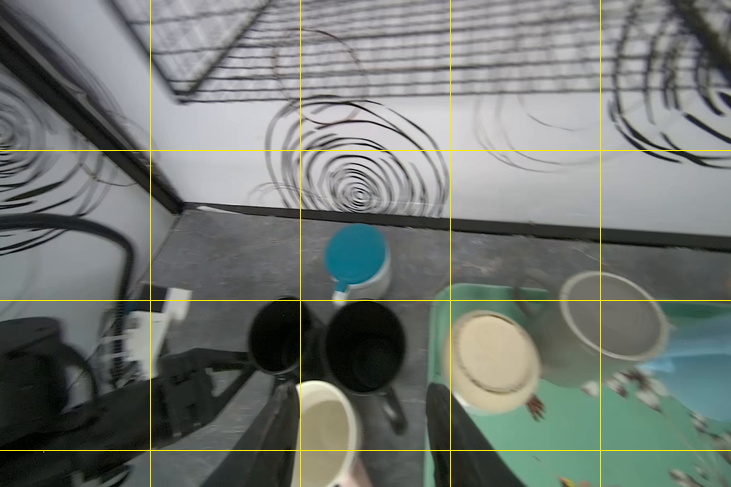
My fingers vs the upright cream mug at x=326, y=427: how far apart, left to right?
3.2 cm left
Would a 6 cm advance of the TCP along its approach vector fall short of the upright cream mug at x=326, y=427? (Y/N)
Y
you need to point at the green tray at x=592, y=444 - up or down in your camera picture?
down
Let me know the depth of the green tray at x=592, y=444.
roughly 27.8 cm
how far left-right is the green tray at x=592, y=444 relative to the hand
23.8 cm right
